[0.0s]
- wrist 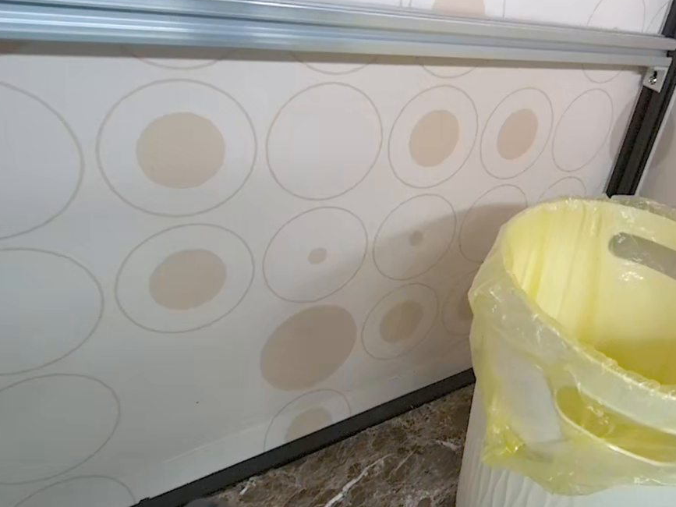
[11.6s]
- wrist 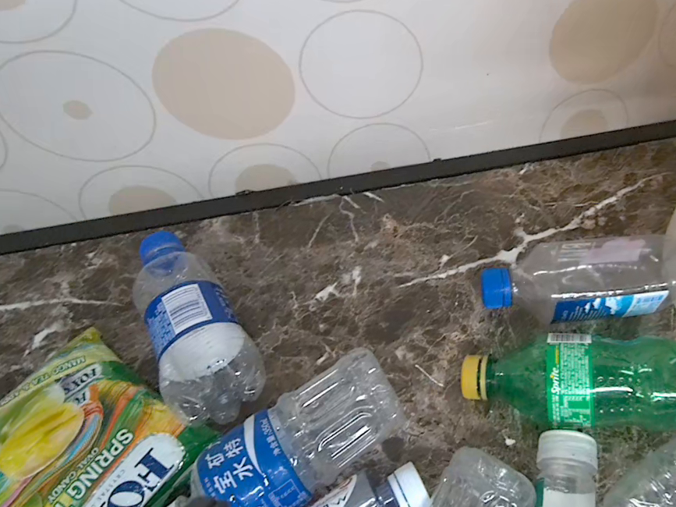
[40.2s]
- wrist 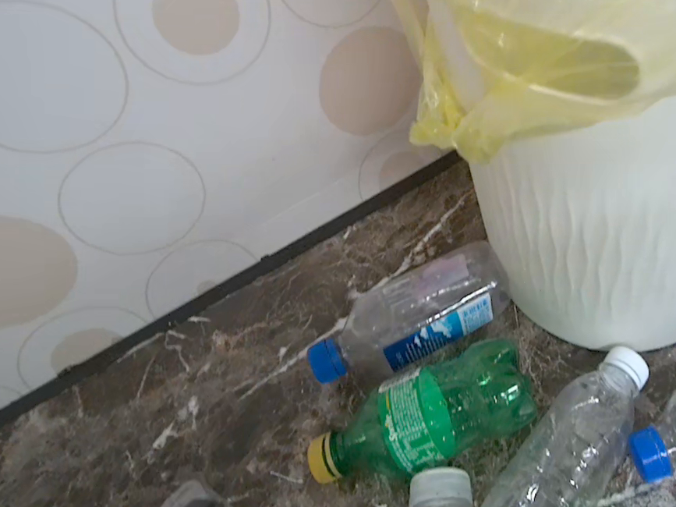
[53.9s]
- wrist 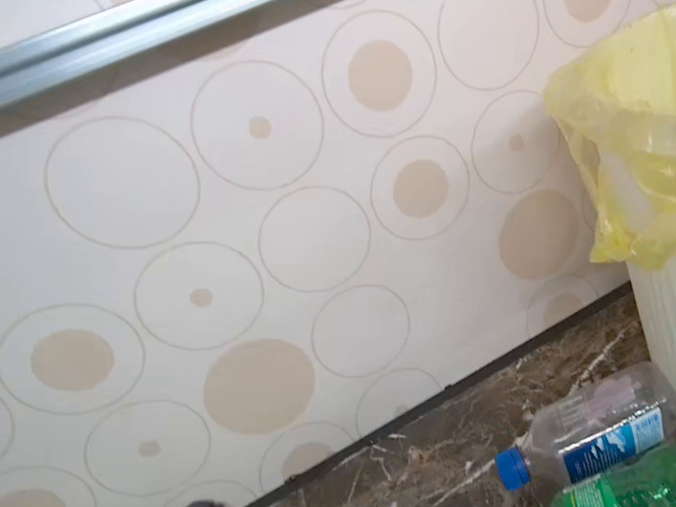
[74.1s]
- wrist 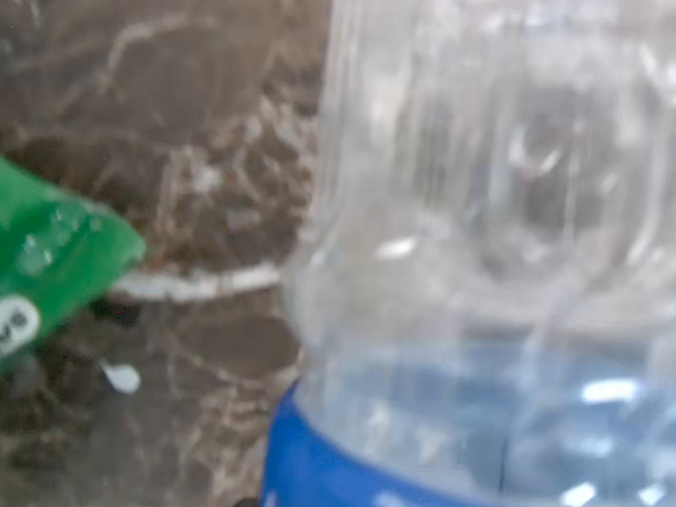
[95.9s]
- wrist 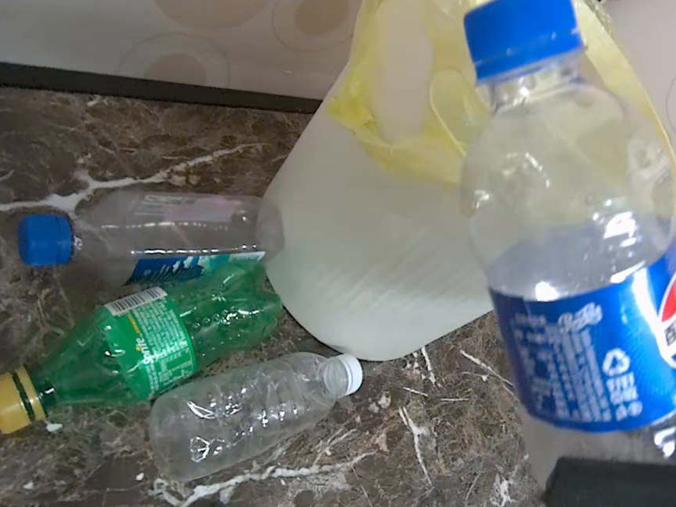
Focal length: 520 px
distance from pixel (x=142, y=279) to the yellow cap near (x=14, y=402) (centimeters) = 9.8
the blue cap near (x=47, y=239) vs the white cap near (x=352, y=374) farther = white cap
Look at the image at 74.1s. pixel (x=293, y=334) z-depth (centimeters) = 10.7
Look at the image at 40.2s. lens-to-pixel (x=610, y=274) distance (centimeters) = 29.5
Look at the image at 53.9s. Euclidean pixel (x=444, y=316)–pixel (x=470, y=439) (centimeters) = 13.0
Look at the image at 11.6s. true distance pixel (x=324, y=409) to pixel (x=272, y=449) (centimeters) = 3.6
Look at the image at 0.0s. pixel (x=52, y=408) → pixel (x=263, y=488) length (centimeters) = 19.5
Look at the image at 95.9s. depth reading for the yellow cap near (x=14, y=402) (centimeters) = 35.1
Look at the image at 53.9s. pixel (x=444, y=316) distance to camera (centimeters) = 58.9
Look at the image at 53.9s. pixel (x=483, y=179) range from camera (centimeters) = 53.2
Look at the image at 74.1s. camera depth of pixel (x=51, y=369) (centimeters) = 11.7
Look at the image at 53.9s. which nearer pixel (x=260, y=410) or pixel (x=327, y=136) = pixel (x=327, y=136)
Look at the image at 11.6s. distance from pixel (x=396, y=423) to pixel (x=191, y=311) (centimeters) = 16.4
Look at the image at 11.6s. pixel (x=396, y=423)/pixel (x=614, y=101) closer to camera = pixel (x=396, y=423)
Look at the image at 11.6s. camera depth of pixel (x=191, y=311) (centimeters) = 41.8
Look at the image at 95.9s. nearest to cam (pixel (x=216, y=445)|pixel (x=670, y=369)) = pixel (x=670, y=369)
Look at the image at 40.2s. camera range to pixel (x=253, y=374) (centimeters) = 48.2
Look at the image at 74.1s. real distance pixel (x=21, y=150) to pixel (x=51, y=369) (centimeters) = 3.8
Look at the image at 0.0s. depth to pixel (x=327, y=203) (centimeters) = 51.1
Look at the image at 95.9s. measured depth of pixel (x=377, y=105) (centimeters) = 33.8
